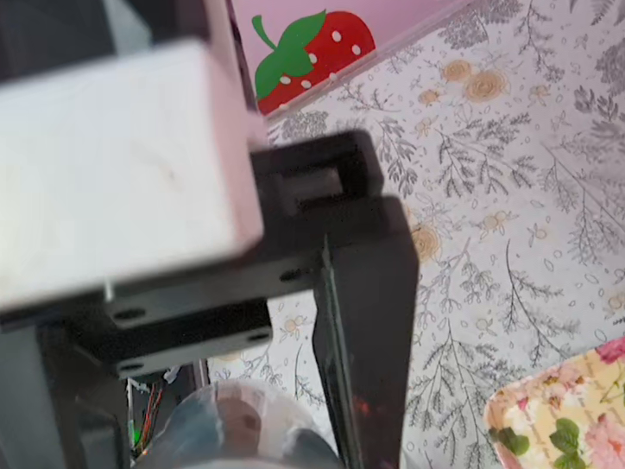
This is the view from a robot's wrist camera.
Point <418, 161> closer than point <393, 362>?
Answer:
no
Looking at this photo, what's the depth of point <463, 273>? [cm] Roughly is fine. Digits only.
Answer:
53
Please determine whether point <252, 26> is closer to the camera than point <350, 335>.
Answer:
no
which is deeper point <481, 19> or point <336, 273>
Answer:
point <481, 19>
